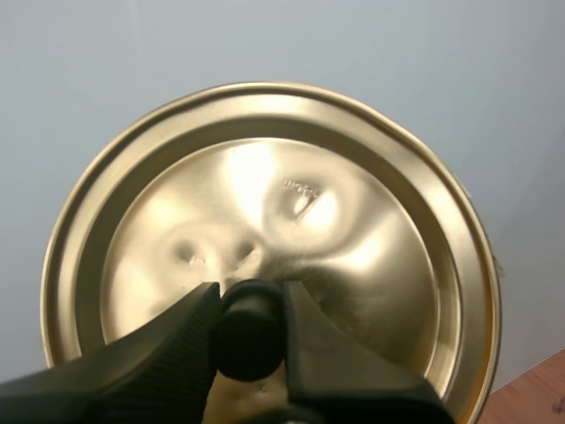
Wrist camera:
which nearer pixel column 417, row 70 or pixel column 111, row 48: Pixel column 111, row 48.
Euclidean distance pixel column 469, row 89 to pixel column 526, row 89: 75mm.
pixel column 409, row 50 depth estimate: 333mm.
